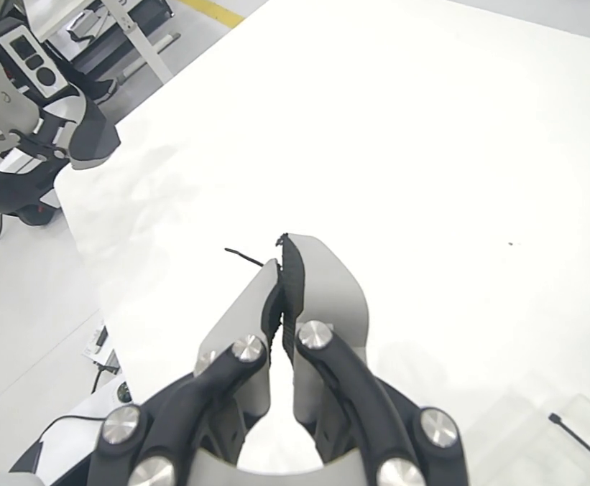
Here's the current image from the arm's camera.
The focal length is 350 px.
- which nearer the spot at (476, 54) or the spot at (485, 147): spot at (485, 147)
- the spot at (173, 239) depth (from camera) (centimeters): 40
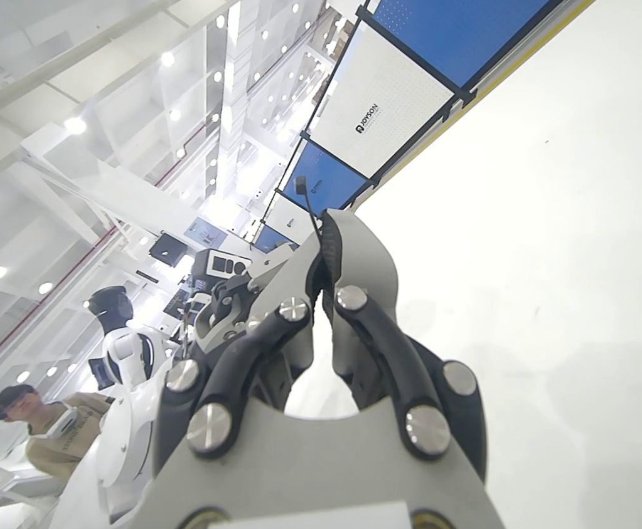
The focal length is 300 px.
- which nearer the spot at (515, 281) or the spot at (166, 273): spot at (515, 281)
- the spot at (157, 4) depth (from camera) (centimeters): 565
